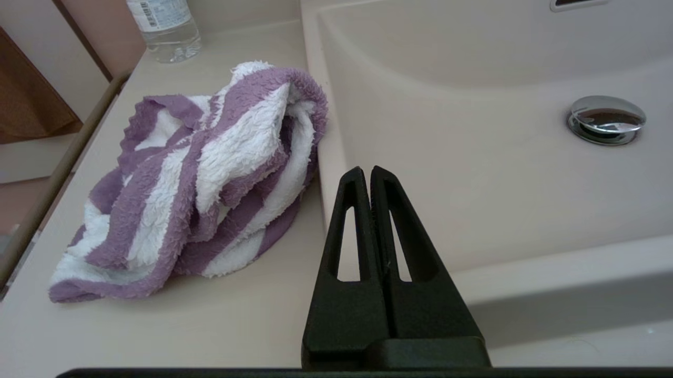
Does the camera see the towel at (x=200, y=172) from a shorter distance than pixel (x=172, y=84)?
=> yes
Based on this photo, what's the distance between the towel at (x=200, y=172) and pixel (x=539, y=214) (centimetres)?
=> That's roughly 25.7 centimetres.
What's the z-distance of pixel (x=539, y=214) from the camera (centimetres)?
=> 27.5 centimetres from the camera.
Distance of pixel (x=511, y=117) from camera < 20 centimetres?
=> no
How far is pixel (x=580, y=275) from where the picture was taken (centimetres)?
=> Approximately 13.1 centimetres.
